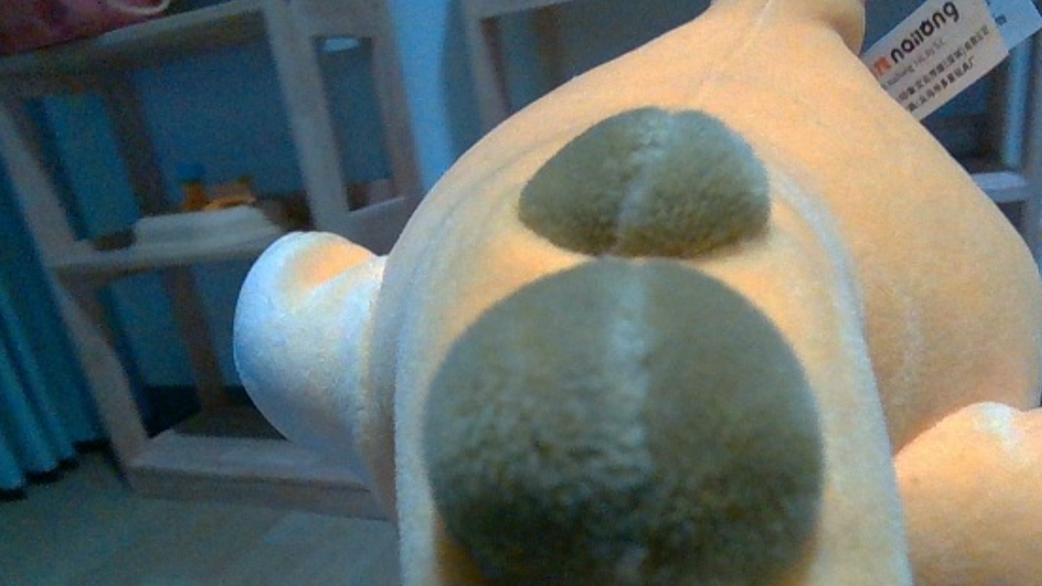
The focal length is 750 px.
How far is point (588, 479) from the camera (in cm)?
5.0
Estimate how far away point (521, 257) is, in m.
0.065
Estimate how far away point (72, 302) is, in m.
1.346
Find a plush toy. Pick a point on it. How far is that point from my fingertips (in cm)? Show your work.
Where the fingertips would meet: at (609, 569), depth ~ 10.0 cm
Plush toy: at (690, 362), depth ~ 5.3 cm
Forward = object depth - fingertip depth = 5.3 - 10.0 = -4.7 cm
Right of the fingertips ~ 0.2 cm
Down from the fingertips ~ -2.5 cm
Distance = sqrt(forward**2 + right**2 + down**2) = sqrt((-4.7)**2 + 0.2**2 + (-2.5)**2) = 5.3 cm
